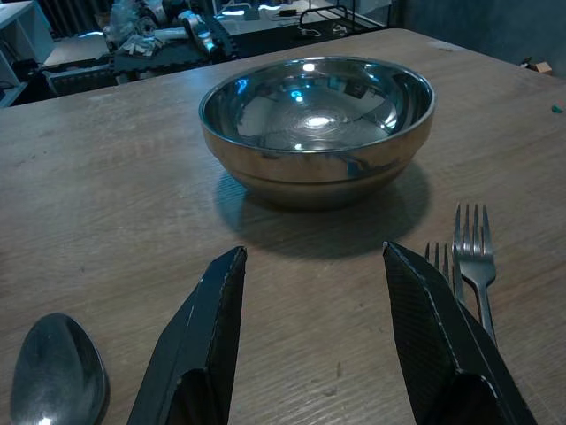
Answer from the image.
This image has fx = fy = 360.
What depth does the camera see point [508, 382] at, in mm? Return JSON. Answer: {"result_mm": 64}
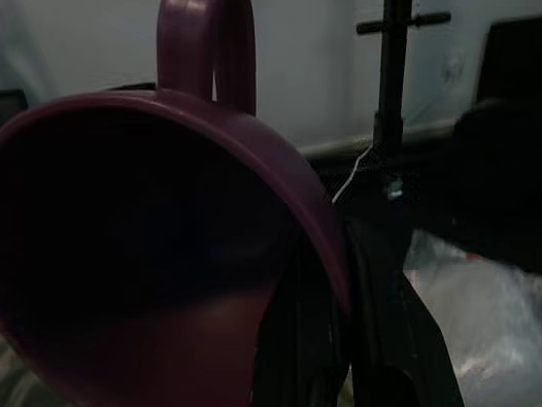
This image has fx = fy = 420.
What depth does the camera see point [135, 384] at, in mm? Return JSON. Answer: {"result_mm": 112}
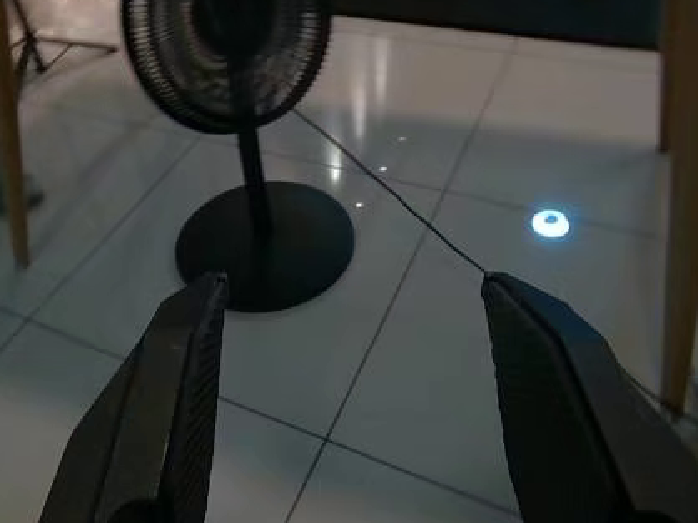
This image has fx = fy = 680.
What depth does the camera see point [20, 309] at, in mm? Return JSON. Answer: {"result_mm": 1128}
